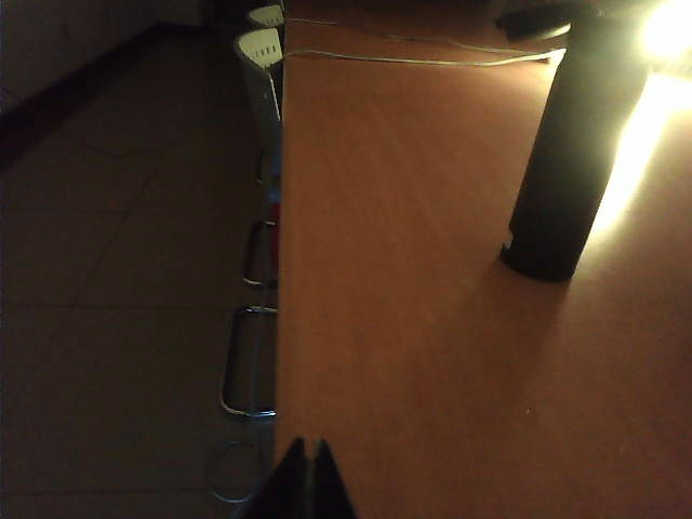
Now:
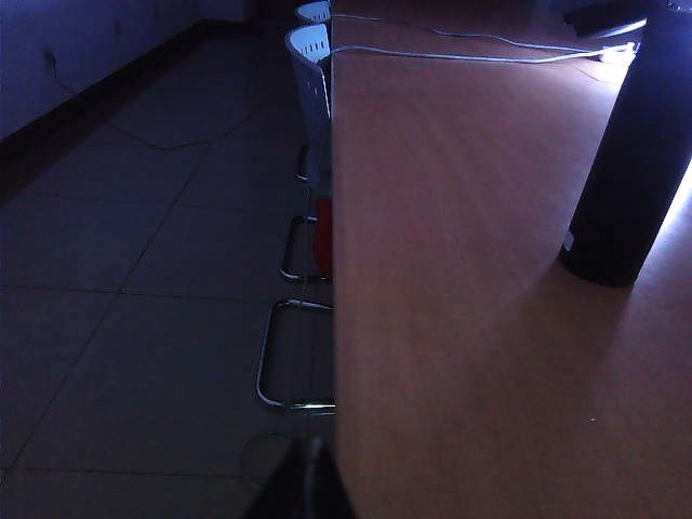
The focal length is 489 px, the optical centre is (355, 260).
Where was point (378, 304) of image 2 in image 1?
[322, 307]
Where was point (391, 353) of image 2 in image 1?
[333, 355]
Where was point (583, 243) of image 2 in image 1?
[522, 241]
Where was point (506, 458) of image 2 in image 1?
[443, 454]
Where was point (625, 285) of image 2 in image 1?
[563, 280]
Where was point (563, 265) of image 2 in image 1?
[505, 263]
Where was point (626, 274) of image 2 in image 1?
[563, 268]
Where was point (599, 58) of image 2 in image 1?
[547, 61]
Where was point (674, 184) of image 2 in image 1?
[603, 181]
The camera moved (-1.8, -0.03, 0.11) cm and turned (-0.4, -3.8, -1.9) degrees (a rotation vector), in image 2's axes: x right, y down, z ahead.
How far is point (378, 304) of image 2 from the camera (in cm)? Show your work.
Match in image 1: (322, 307)
Lens distortion: small
Without the rotation = (322, 307) rotated by (0.4, 3.8, 1.9) degrees = (353, 303)
Shift in x = 353 - 378 = -25 px
Pixels from centre = 353 - 355 = -2 px
Depth = (focal length · move right - pixels from centre · move ahead) / shift = (489 · (-1.8) - (-2) · 0.11) / (-25) = (-880.2 - (-0.22)) / (-25) = -879.98 / (-25) = 35.2 cm
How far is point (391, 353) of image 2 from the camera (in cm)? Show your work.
Match in image 1: (333, 355)
Lens distortion: small
Without the rotation = (333, 355) rotated by (0.4, 3.8, 1.9) degrees = (362, 351)
Shift in x = 362 - 391 = -29 px
Pixels from centre = 362 - 355 = 7 px
Depth = (focal length · move right - pixels from centre · move ahead) / shift = (489 · (-1.8) - 7 · 0.11) / (-29) = (-880.2 - 0.77) / (-29) = -880.97 / (-29) = 30.4 cm
